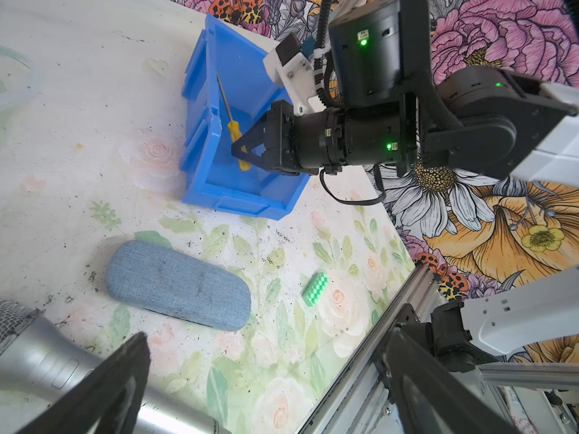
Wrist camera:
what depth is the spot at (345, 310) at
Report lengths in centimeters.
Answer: About 44.8 cm.
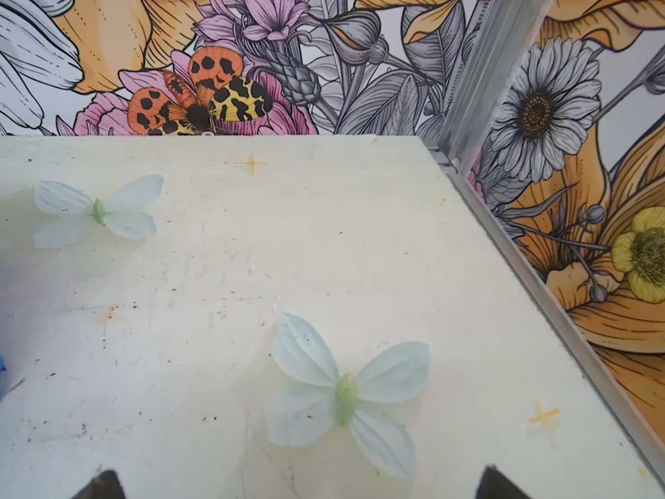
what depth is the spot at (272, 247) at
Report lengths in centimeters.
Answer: About 28.0 cm.
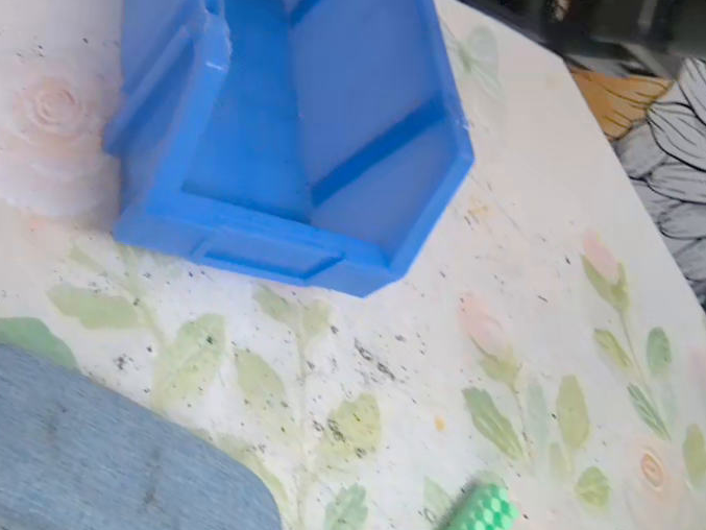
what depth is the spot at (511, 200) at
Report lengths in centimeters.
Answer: About 59.6 cm.
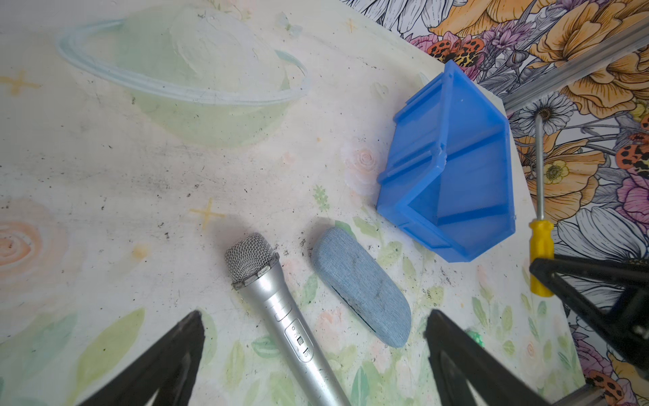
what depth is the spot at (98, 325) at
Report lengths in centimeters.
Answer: About 18.2 cm.
